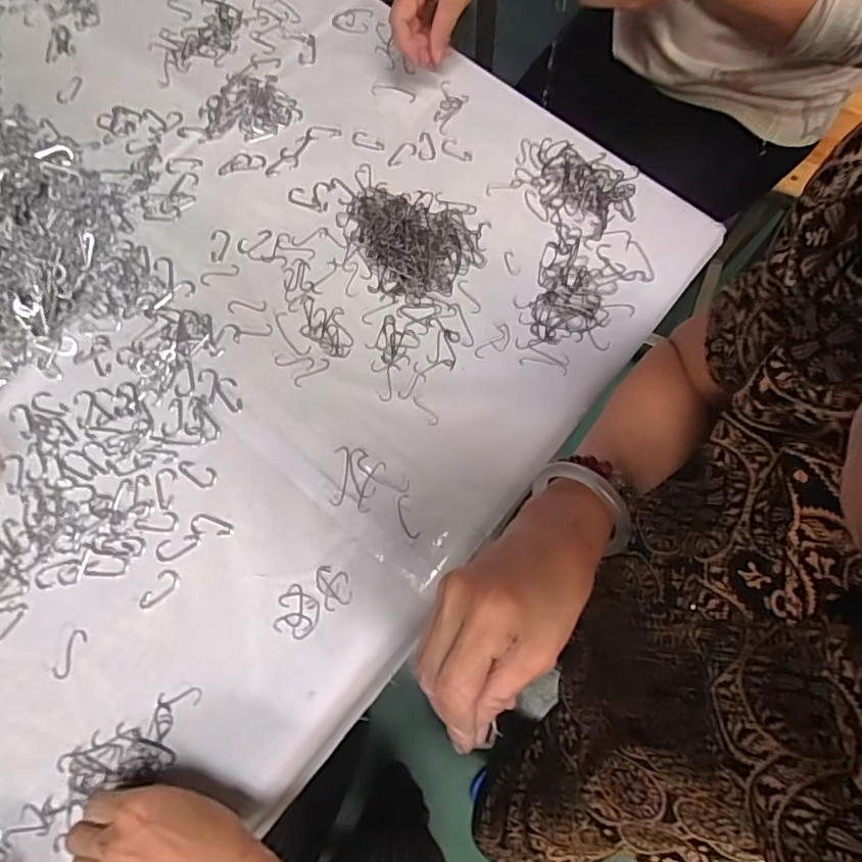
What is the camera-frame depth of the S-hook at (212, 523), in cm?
48.8
